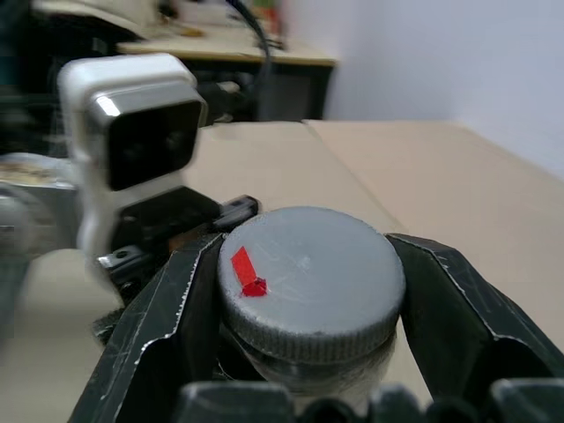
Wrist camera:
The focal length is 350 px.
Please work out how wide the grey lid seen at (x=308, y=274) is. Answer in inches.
Around 1.7 in
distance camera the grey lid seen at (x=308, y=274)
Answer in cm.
Around 8.3 cm
